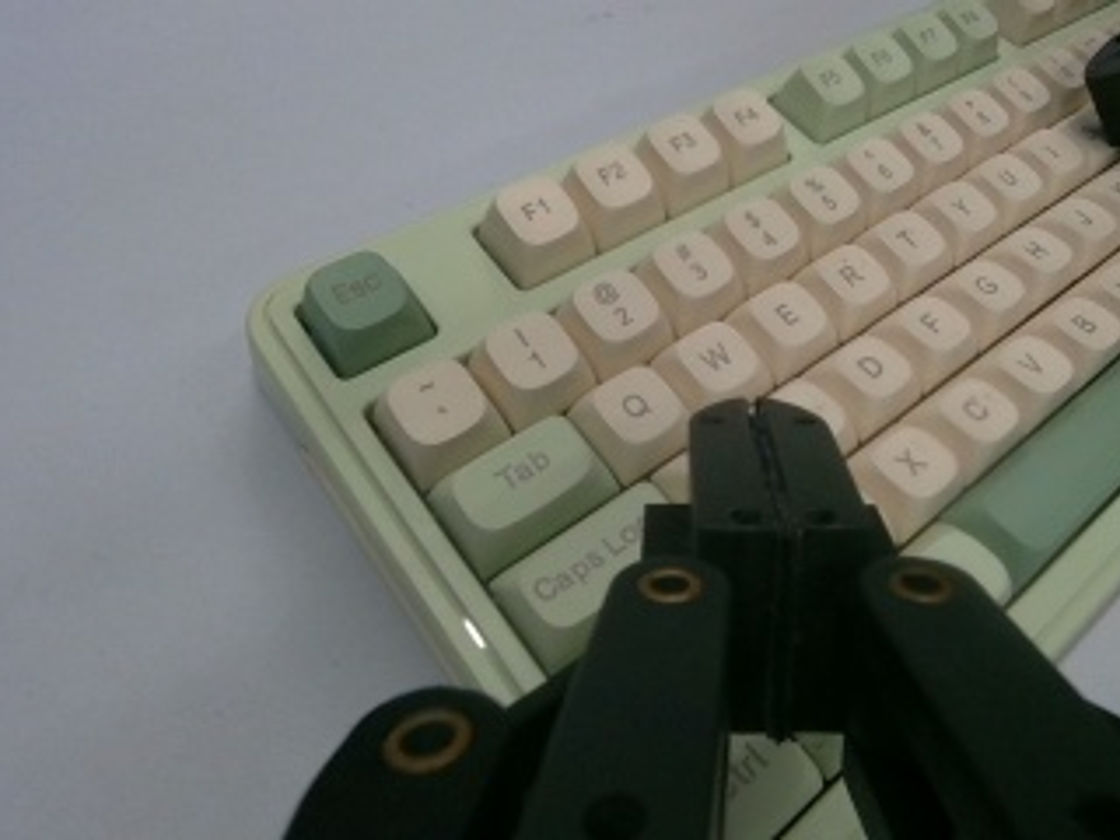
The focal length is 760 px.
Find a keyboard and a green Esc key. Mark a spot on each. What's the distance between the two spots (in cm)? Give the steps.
Keyboard: at (869, 246), depth ≈ 16.6 cm
Green Esc key: at (365, 320), depth ≈ 13.3 cm
Difference in the image plane ≈ 9.9 cm
Depth difference = 16.6 − 13.3 = 3.3 cm
Straight-line distance = √(difference in the image plane² + depth difference²) = √(9.9² + 3.3²) = 10.4 cm
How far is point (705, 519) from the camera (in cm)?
7.9
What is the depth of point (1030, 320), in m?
0.165
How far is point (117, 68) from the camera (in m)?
0.223
